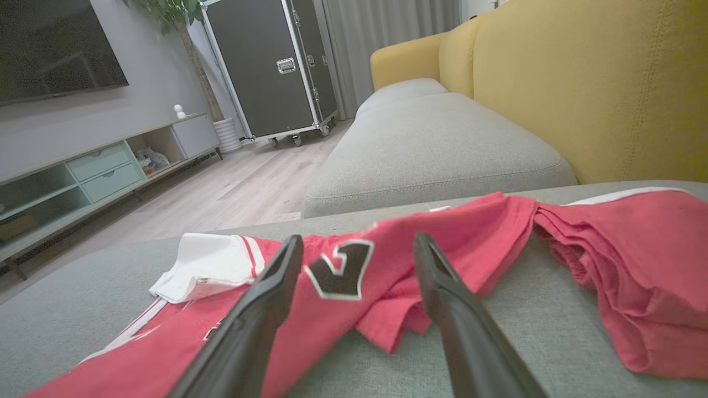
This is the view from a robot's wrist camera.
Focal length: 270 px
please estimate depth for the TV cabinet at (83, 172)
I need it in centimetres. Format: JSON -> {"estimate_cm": 163.7}
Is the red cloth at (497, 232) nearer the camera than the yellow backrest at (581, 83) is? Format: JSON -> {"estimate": true}
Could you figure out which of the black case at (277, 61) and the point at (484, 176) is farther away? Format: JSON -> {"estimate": "black case at (277, 61)"}
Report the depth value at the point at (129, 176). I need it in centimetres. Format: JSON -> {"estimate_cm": 190.2}
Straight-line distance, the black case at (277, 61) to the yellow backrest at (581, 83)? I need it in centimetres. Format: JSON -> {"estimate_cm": 235.4}
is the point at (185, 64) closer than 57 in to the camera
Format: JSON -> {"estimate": false}
